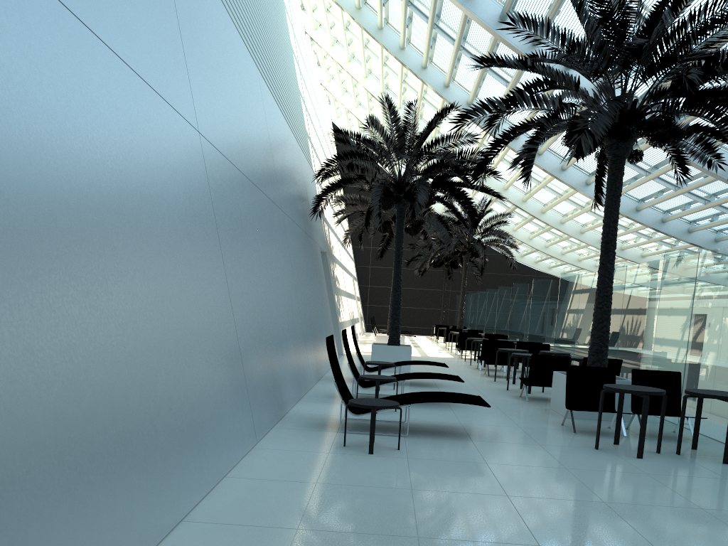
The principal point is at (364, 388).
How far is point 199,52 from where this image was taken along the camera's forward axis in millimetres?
6892

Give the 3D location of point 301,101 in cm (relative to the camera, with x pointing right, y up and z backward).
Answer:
(-193, 893, -1927)

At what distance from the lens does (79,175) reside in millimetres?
3553

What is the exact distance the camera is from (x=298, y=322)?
36.5 feet

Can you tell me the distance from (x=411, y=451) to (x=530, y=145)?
16.1 feet

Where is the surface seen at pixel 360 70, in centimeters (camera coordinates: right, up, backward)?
(-14, 1355, -2643)

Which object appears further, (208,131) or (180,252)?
(208,131)

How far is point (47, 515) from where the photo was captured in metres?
2.73

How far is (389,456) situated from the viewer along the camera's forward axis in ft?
21.3

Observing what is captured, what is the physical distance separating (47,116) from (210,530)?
2613mm

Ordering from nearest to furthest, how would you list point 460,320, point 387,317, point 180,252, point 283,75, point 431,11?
point 180,252 < point 283,75 < point 431,11 < point 460,320 < point 387,317

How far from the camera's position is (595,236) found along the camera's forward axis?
26921 mm

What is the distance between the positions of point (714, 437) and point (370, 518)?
6.28m

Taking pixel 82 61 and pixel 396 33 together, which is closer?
pixel 82 61

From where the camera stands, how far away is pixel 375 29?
20498 mm

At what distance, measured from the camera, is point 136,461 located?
3.71m

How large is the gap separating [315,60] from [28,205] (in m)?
31.9

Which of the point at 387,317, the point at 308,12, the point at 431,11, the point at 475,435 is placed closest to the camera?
the point at 475,435

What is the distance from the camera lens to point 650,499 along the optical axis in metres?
5.45

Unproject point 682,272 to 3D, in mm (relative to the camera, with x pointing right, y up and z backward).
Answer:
(4809, 1745, -9348)

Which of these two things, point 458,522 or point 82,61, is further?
point 458,522

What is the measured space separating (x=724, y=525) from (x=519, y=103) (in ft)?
24.2

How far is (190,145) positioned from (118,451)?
3.66 meters
